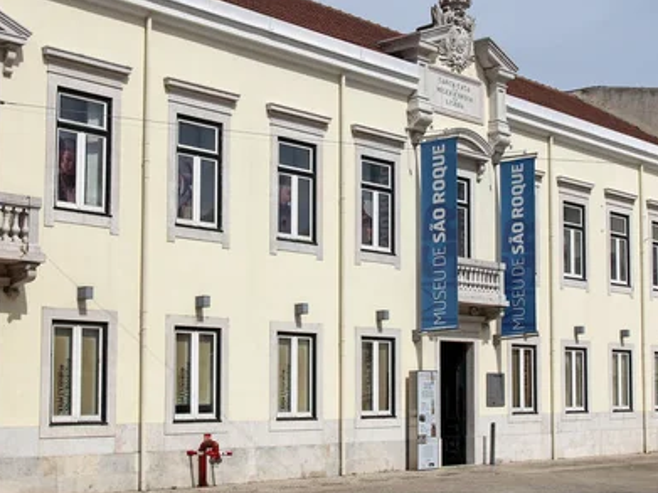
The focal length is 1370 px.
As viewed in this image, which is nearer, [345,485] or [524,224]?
[345,485]

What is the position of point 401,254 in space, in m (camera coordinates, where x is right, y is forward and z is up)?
(1.33, 25.32, -0.16)

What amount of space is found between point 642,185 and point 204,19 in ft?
50.9

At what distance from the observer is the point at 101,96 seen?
19840 millimetres

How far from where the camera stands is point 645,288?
3304cm

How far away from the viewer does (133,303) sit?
20052 mm

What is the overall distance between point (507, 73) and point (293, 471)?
32.6 feet

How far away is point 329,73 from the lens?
23.8 meters

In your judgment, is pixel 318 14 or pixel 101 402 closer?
pixel 101 402

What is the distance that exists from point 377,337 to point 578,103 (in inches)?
569

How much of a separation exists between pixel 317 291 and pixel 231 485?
153 inches

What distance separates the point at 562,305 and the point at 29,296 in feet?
47.5

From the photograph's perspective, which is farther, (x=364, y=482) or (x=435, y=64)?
(x=435, y=64)

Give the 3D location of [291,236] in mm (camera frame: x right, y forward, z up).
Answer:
(-618, 23001, 169)

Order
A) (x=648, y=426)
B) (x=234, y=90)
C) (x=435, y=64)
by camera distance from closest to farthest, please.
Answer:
(x=234, y=90)
(x=435, y=64)
(x=648, y=426)

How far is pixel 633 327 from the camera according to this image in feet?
107

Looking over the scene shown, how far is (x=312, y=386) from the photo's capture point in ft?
75.9

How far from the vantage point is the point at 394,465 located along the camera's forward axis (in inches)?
968

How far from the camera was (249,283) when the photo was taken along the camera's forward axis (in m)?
22.0

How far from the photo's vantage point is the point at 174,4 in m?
20.8

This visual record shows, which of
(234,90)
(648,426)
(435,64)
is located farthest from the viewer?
(648,426)

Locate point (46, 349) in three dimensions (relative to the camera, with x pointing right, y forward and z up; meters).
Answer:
(-3.82, 18.73, -1.39)

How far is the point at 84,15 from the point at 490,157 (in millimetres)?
10538
